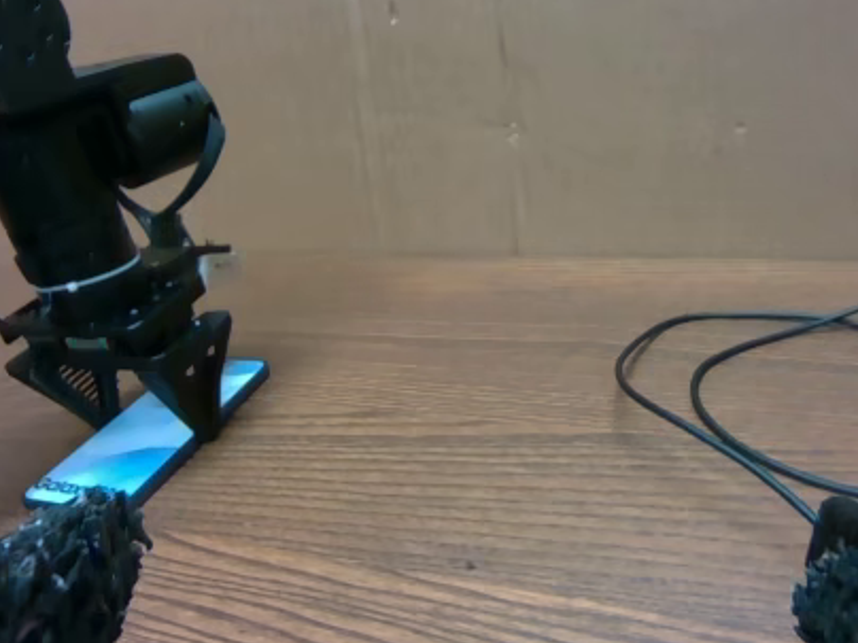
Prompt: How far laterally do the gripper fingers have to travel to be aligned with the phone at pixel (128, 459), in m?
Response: 0.213 m left

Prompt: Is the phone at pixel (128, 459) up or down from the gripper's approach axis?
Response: down

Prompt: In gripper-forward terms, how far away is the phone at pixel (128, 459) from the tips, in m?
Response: around 0.257 m

